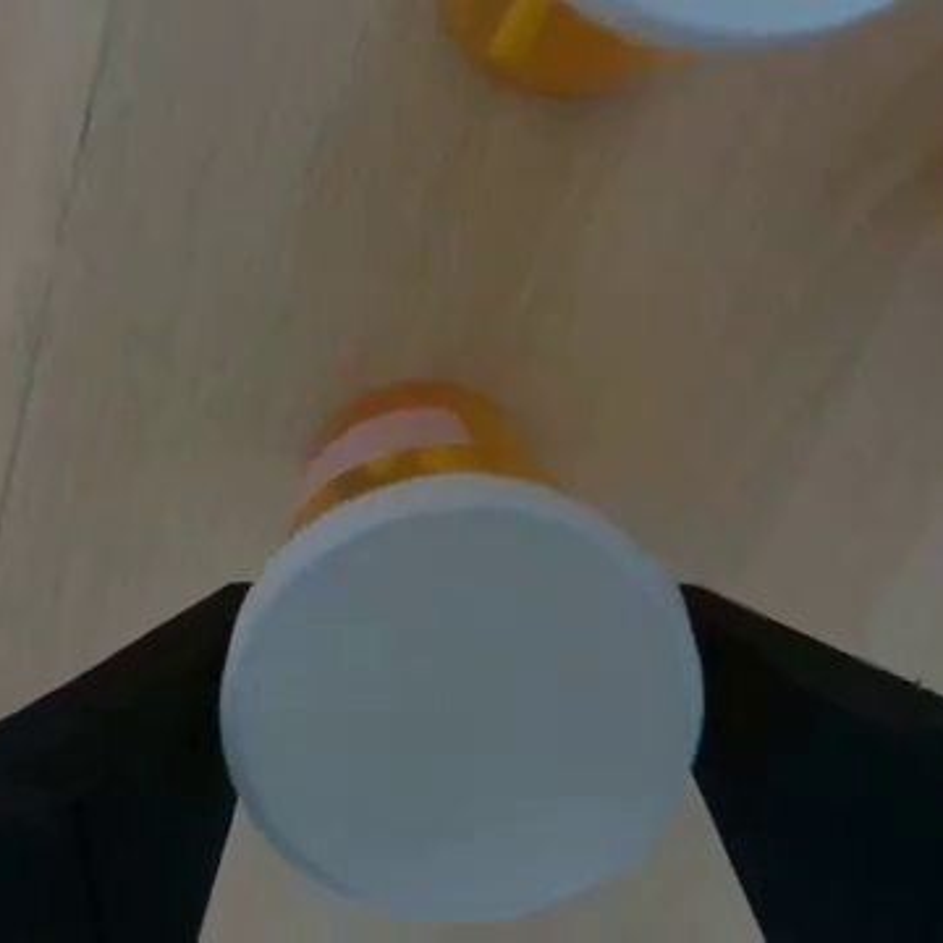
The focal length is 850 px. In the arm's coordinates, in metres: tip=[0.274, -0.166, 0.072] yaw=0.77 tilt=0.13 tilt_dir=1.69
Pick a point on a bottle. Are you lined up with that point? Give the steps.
Bottle: pixel (462, 687)
Spot straight below the gripper: (474, 627)
Offset right in the image ≈ -0.006 m
Offset up in the image ≈ 0.008 m, ignoring height (the point only appears below the landing spot because of the viewpoint)
Image right, in the arm's axes = (cos(yaw), sin(yaw)) = (cos(0.77), sin(0.77)) = (0.718, 0.696)
Image up, in the arm's axes = (-sin(yaw), cos(yaw)) = (-0.696, 0.718)
Move = offset right · image right + offset up · image up = -0.006 · (0.718, 0.696) + 0.008 · (-0.696, 0.718) = (-0.010, 0.002) m
Goal = tip + move = (0.274, -0.166) + (-0.010, 0.002) = (0.264, -0.164) m
Length of the move = √((-0.010)² + 0.002²) = 0.010 m
Lined up (within 0.02 m)? 0.010 < 0.02, so yes
